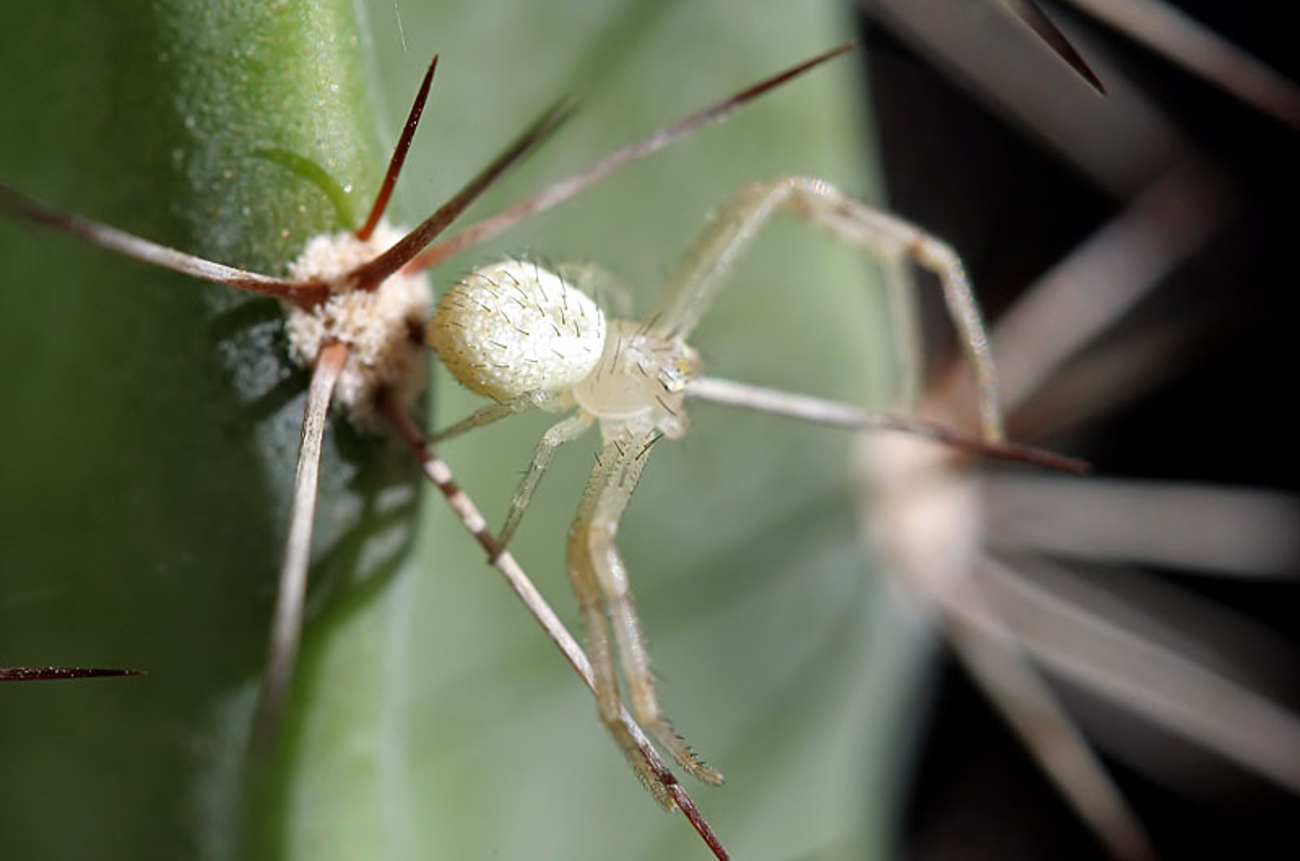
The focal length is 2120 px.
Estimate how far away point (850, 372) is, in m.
0.057
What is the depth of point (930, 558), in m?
0.061
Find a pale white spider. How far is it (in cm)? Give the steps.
Location: (652, 392)
Endpoints: (501, 533), (876, 212)
Apparent size = √((876 − 501)² + (533 − 212)²) = 494 px
True size ≈ 1.0 cm
Depth = focal length × true size / apparent size = 2120 × 1.0 / 494 = 4.3 cm
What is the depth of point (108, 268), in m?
0.038
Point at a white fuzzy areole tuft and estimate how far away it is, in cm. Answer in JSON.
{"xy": [363, 324], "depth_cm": 3.8}
